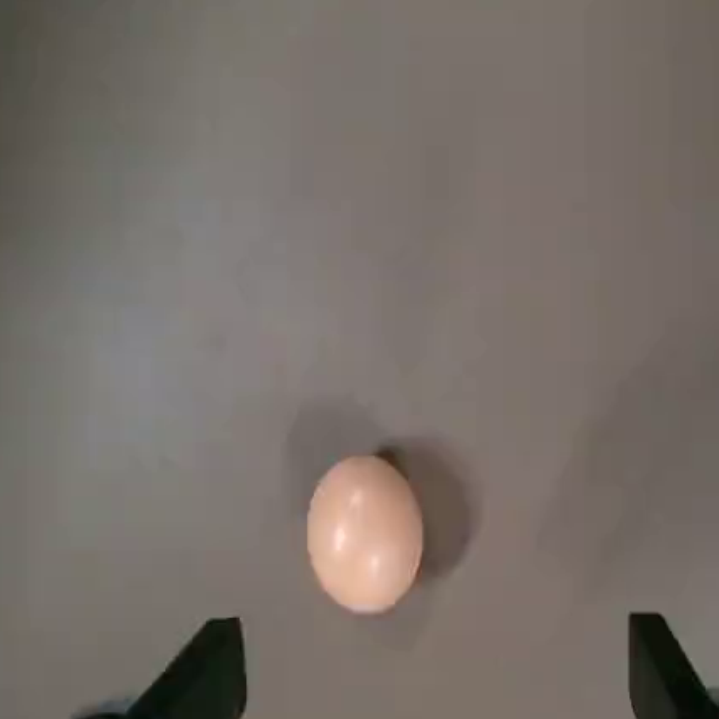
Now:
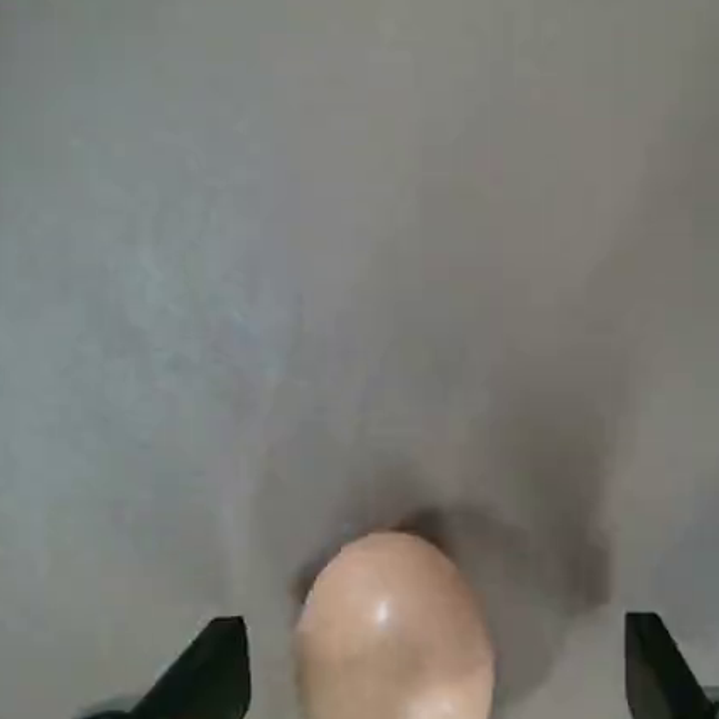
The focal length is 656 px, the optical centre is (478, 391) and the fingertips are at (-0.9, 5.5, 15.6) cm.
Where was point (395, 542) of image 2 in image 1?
[367, 458]
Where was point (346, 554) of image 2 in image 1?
[339, 466]
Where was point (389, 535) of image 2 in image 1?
[363, 455]
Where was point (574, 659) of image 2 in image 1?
[484, 544]
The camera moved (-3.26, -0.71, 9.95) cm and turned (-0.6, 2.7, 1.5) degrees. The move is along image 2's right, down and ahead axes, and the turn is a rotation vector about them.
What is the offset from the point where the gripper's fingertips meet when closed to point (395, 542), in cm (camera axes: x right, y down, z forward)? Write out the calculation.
Same point in image 1: (367, 458)
Lens distortion: small
Corrected for the turn = (367, 458) rotated by (0.6, -2.7, -1.5) degrees = (337, 455)
Parallax in y = 455 − 542 = -87 px
Pixels from centre = 455 − 391 = 64 px
Depth = (focal length × move down − pixels from centre × move ahead) ÷ parallax = (656 × (-0.71) − 64 × 9.95) ÷ (-87) = (-465.76 − 636.8) ÷ (-87) = -1102.56 ÷ (-87) = 12.7 cm
Right of the camera = (x − centre x) × depth ÷ focal length = (395 − 478) × 12.7 ÷ 656 = -1.6 cm
Down from the camera = (y − centre y) × depth ÷ focal length = (542 − 391) × 12.7 ÷ 656 = 2.9 cm
Offset = (right, down, depth) − fingertips = (-1.6, 2.9, 12.7) − (-0.9, 5.5, 15.6) = (-0.7, -2.6, -2.9) cm
Would the fingertips close on that exact spot? no
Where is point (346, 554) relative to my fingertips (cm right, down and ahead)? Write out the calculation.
Same point in image 1: (339, 466)
Lens distortion: small
Corrected for the turn = (339, 466) rotated by (0.6, -2.7, -1.5) degrees = (308, 464)
Parallax in y = 464 − 554 = -90 px
Pixels from centre = 464 − 391 = 73 px
Depth = (focal length × move down − pixels from centre × move ahead) ÷ parallax = (656 × (-0.71) − 73 × 9.95) ÷ (-90) = (-465.76 − 726.35) ÷ (-90) = -1192.11 ÷ (-90) = 13.2 cm
Right of the camera = (x − centre x) × depth ÷ focal length = (346 − 478) × 13.2 ÷ 656 = -2.7 cm
Down from the camera = (y − centre y) × depth ÷ focal length = (554 − 391) × 13.2 ÷ 656 = 3.3 cm
Offset = (right, down, depth) − fingertips = (-2.7, 3.3, 13.2) − (-0.9, 5.5, 15.6) = (-1.8, -2.2, -2.4) cm
Would the fingertips close on that exact spot? no
